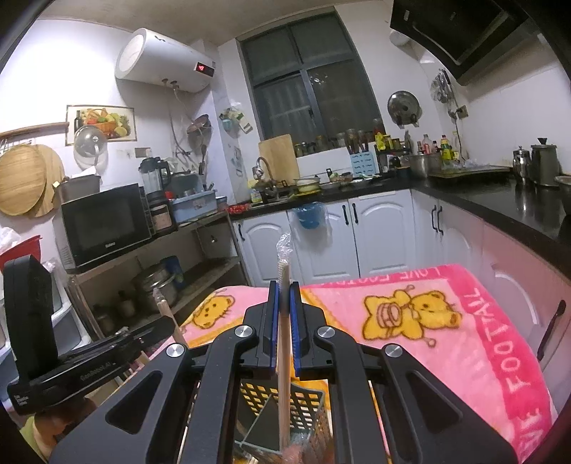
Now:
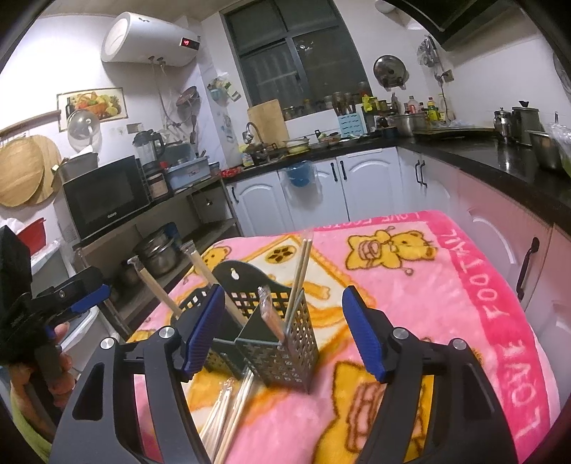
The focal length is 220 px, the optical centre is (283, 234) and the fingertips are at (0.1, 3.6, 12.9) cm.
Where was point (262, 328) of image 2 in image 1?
[272, 430]
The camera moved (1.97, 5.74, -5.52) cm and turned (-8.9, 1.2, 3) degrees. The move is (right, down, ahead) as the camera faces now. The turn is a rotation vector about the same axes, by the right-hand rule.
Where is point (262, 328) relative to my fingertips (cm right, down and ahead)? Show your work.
In image 1: (272, 430)
Lens distortion: too large to triangulate
Estimated depth ≈ 25.8 cm
Right of the camera ≈ -2.6 cm
Down from the camera ≈ 11.8 cm
From the fingertips = (right, down, depth) − fingertips = (-2.6, 11.8, 25.8) − (0.1, 3.6, 12.9) = (-2.7, 8.2, 12.9) cm
Between the fingers? no
